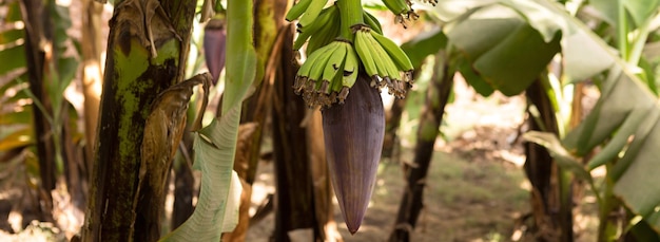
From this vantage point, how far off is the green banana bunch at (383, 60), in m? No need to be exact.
1.98 metres

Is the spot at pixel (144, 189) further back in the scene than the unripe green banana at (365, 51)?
Yes

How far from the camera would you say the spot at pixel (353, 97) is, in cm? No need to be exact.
199 centimetres

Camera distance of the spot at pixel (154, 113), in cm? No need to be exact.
223 centimetres

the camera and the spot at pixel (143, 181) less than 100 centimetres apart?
No

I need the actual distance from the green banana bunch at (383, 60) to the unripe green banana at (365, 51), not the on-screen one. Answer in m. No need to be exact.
0.04 metres

